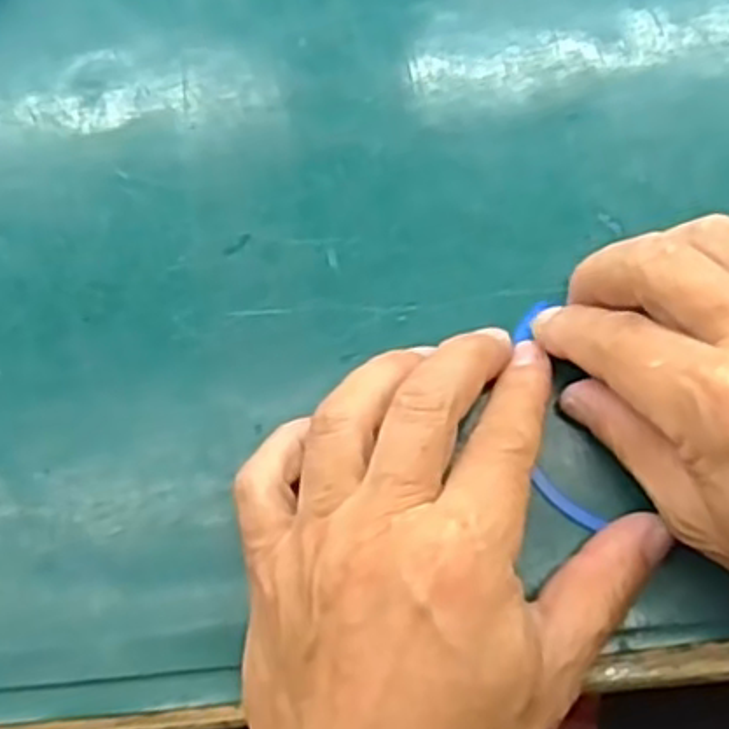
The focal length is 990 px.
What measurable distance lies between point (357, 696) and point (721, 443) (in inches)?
4.62

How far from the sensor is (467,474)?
294 mm

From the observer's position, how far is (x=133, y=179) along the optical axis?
36.0 centimetres

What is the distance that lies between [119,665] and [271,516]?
2.77 inches

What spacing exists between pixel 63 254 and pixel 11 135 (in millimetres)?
53

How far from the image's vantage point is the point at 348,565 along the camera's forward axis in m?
0.284

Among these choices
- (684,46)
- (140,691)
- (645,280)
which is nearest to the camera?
(645,280)

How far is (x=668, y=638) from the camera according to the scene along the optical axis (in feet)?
1.056

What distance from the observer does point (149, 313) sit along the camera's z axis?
13.82 inches

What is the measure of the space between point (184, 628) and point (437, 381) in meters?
0.115

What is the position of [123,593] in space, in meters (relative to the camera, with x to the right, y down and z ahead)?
(-0.078, 0.073, 0.334)

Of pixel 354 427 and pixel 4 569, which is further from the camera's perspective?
pixel 4 569

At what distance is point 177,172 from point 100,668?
0.169 meters

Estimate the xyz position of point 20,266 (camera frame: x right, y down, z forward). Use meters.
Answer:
(-0.124, -0.036, 0.357)

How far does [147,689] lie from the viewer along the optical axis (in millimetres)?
325

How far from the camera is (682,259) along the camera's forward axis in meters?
0.282

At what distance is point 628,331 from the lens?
288 millimetres

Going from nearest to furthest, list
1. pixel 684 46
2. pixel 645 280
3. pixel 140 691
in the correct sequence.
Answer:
pixel 645 280 → pixel 140 691 → pixel 684 46

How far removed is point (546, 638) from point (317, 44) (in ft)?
0.739

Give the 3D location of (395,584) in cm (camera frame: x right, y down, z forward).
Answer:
(0.9, 5.8, 27.4)

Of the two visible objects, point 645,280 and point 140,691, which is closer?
point 645,280

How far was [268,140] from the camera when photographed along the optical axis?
360mm
